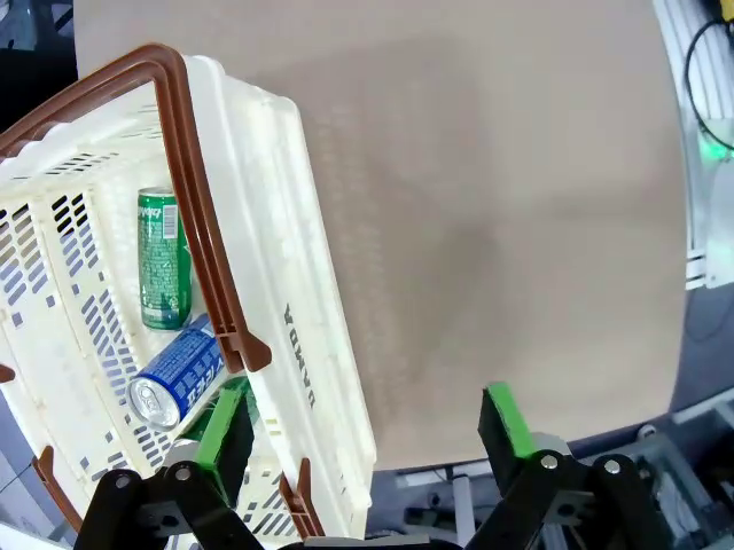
What is the depth value of the blue can @ [178, 379]? I need it in cm. Answer: Approximately 29.6 centimeters.
In three-dimensional space, how far apart are the green can @ [164, 258] and the blue can @ [178, 379]? I need it in cm. Answer: Approximately 11.2 centimeters.
How far back from the lens is the green can @ [164, 258]? I need it in cm. Answer: Approximately 34.1 centimeters.
Tell me the distance from the camera to pixel [351, 424]. I need it in cm. Answer: Approximately 35.8 centimeters.
Tell me how far into the scene pixel [498, 232] sits, measured from the camera. I need it in cm. Answer: Approximately 35.0 centimeters.
Give me the depth of pixel [586, 356]. I need it in cm. Answer: Approximately 37.6 centimeters.
Roughly how far is pixel [540, 259] from pixel [351, 424] in the actual scene? I need it in cm. Answer: Approximately 22.6 centimeters.
What is the depth value of pixel [465, 512]? I need it in cm. Answer: Approximately 125.0 centimeters.
